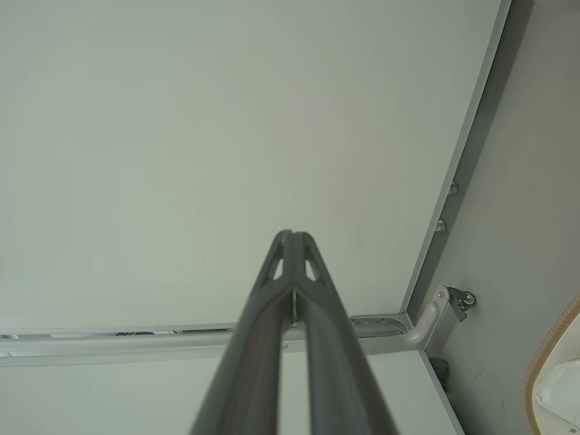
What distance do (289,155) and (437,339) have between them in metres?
0.662

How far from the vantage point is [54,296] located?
0.747 meters

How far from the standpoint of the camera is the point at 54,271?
70.7cm

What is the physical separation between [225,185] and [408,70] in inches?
16.23

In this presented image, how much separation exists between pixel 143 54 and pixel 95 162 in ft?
0.742

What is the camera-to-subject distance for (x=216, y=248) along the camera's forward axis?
73.3 centimetres

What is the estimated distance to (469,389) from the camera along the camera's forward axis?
732 mm

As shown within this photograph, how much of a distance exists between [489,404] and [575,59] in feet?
2.234

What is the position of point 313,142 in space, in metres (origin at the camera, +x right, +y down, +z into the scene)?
(0.047, -0.149, 0.619)

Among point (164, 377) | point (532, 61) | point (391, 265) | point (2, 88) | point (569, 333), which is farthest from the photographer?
point (391, 265)

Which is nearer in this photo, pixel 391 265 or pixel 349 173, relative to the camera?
pixel 349 173

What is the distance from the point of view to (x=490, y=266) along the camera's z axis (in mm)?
666

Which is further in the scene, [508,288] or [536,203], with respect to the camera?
[508,288]

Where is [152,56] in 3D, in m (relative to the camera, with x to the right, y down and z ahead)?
(-0.230, -0.271, 0.508)

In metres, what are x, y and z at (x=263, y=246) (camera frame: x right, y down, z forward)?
(-0.064, 0.069, 0.732)

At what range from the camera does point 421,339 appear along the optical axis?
2.550ft

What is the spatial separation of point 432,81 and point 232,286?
0.638 metres

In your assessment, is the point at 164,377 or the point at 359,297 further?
the point at 359,297

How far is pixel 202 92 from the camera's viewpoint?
548 millimetres

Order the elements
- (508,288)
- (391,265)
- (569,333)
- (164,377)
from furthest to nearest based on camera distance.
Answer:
1. (391,265)
2. (164,377)
3. (508,288)
4. (569,333)

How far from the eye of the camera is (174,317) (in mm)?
834

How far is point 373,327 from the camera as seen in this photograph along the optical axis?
0.907 meters

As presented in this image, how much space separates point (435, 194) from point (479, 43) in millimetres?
308
